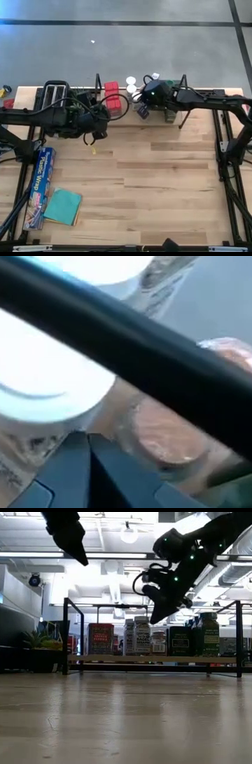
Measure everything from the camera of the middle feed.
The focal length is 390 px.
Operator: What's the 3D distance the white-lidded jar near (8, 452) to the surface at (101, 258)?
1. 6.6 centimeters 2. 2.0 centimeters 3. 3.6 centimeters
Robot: 1
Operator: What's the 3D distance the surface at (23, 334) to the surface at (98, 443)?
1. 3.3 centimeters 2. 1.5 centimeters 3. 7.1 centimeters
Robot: 1
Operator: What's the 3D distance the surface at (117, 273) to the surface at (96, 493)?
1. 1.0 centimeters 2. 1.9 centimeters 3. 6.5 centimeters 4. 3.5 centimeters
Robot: 3
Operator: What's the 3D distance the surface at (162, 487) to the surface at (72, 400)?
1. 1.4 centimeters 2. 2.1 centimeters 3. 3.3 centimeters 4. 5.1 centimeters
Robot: 3
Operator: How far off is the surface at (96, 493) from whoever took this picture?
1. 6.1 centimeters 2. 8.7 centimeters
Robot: 2
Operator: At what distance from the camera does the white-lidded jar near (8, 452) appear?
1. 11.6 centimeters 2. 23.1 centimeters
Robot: 1
